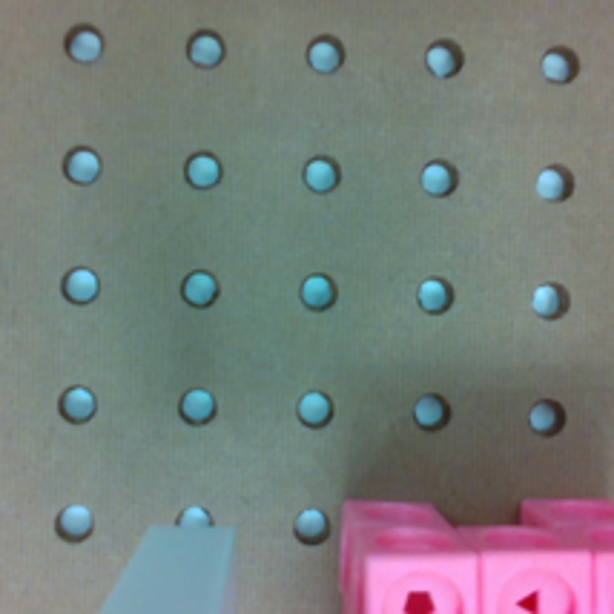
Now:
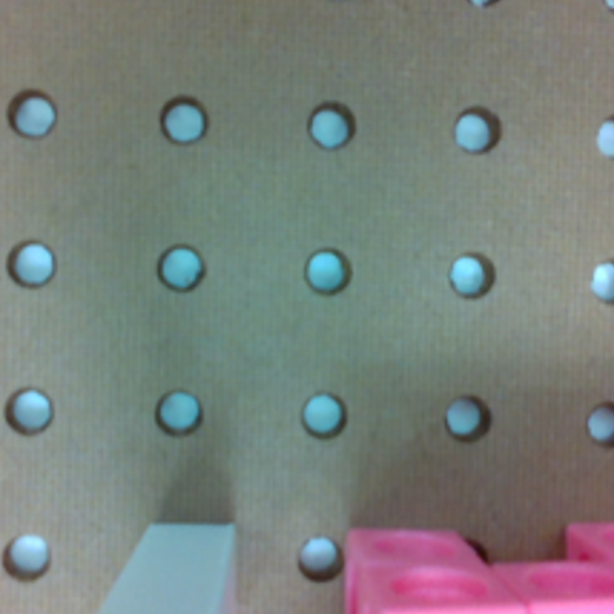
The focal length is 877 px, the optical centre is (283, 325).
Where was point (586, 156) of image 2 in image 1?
[528, 199]
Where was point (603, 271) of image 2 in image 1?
[543, 292]
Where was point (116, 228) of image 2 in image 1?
[148, 256]
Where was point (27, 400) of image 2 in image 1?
[75, 395]
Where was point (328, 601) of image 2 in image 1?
[318, 561]
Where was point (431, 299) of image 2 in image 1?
[403, 315]
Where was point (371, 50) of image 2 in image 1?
[354, 114]
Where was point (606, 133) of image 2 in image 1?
[545, 180]
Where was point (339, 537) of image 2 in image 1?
[330, 509]
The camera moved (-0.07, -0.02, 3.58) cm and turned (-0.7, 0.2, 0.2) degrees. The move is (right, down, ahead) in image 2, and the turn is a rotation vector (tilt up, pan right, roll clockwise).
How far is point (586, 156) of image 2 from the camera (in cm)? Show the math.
Same point in image 1: (528, 199)
Lens distortion: small
Corrected for the turn = (528, 199) rotated by (0.7, -0.2, -0.2) degrees = (525, 187)
Parallax in x = 525 − 586 = -61 px
Pixels from centre = 525 − 283 = 242 px
Depth = (focal length × move right − pixels from centre × move ahead) / parallax = (877 × (-0.07) − 242 × 3.58) / (-61) = (-61.39 − 866.36) / (-61) = -927.75 / (-61) = 15.2 cm
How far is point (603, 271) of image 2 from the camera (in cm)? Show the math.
Same point in image 1: (543, 292)
Lens distortion: small
Corrected for the turn = (543, 292) rotated by (0.7, -0.2, -0.2) degrees = (540, 280)
Parallax in x = 540 − 603 = -63 px
Pixels from centre = 540 − 283 = 257 px
Depth = (focal length × move right − pixels from centre × move ahead) / parallax = (877 × (-0.07) − 257 × 3.58) / (-63) = (-61.39 − 920.06) / (-63) = -981.45 / (-63) = 15.6 cm
